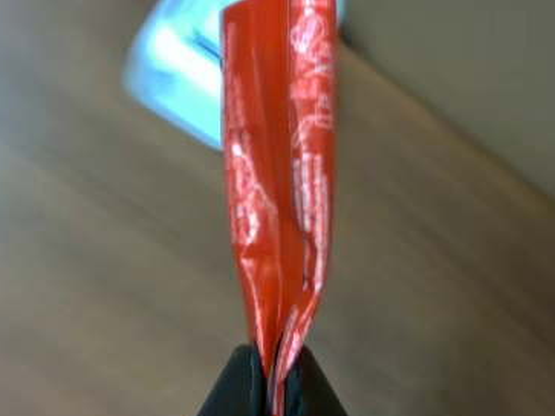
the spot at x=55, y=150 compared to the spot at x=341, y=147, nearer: The spot at x=55, y=150
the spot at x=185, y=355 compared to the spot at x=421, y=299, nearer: The spot at x=185, y=355
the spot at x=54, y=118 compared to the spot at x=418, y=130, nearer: The spot at x=54, y=118
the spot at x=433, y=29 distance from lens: 381 mm
